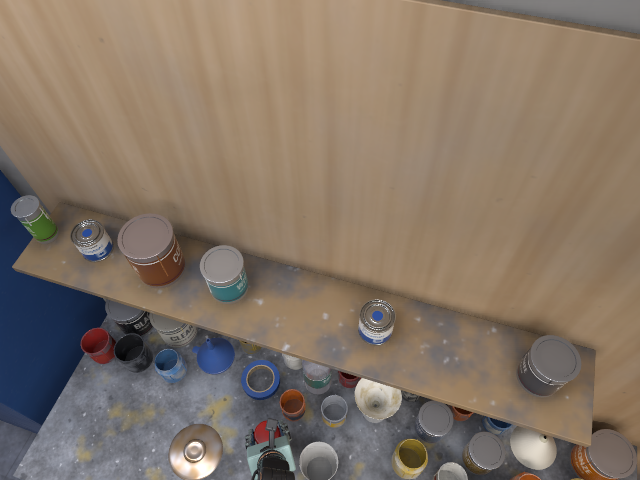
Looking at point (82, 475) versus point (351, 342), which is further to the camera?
point (82, 475)

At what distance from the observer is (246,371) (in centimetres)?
156.6

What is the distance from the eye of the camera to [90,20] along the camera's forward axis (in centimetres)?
79.9

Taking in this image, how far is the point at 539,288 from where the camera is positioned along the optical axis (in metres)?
1.00

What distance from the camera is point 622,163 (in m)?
0.70

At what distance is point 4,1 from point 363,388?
116.0 centimetres

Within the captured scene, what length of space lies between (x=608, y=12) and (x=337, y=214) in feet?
1.82

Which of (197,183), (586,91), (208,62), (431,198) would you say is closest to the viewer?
(586,91)

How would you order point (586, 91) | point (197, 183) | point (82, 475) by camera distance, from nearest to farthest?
1. point (586, 91)
2. point (197, 183)
3. point (82, 475)

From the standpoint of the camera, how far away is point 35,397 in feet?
5.58

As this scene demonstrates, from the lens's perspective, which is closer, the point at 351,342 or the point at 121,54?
the point at 121,54

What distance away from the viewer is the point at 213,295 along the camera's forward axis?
3.835 feet

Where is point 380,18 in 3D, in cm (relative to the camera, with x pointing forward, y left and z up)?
(64.3, -7.3, 26.8)

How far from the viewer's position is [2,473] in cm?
221.7

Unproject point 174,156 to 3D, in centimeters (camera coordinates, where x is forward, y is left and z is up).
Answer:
(102.4, 28.0, 16.1)

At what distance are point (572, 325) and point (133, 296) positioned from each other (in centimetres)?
93.6

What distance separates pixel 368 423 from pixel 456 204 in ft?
2.81

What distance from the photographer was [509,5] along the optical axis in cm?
59.3

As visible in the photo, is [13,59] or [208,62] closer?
[208,62]

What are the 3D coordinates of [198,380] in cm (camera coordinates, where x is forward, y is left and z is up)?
(158.0, 36.1, -41.7)

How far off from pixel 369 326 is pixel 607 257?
0.45 meters

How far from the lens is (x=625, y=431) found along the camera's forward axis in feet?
4.63

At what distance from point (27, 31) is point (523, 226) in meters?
0.87
